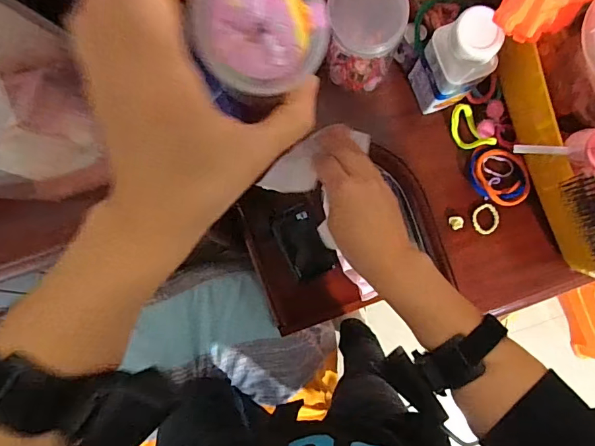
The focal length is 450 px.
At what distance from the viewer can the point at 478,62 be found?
0.340m

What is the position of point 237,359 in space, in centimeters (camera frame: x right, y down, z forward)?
(-10.4, 24.7, 81.7)

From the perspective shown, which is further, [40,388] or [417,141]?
[417,141]

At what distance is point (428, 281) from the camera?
370 millimetres

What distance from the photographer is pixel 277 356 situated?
80.1cm

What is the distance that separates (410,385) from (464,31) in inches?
11.44

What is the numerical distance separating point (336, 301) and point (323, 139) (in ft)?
1.055

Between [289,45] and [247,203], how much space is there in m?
0.483

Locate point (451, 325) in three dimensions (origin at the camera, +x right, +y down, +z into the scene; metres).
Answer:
(0.127, 0.085, 0.351)

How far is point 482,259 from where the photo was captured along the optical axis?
0.468m

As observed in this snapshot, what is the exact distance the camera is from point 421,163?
1.536ft

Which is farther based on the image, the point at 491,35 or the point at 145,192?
the point at 491,35

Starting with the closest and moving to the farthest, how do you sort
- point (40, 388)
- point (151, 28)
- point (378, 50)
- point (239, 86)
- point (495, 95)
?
point (151, 28) < point (239, 86) < point (40, 388) < point (378, 50) < point (495, 95)

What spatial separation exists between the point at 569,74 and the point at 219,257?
57.2 cm

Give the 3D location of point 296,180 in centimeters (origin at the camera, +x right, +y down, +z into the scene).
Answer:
(0.1, -4.1, 44.3)

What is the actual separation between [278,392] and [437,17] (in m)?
0.649

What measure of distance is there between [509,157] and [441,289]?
186 millimetres

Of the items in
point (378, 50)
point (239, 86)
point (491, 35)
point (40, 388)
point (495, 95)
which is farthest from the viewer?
point (495, 95)

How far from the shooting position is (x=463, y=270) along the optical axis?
0.462 meters

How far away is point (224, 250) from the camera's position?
30.01 inches

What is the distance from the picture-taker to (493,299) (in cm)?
47.0

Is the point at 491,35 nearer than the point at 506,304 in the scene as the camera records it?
Yes

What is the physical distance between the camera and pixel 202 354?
83.0cm
